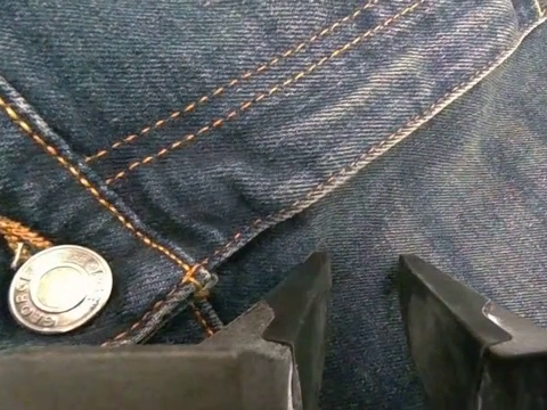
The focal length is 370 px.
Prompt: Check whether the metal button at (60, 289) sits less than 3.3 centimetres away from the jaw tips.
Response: nope

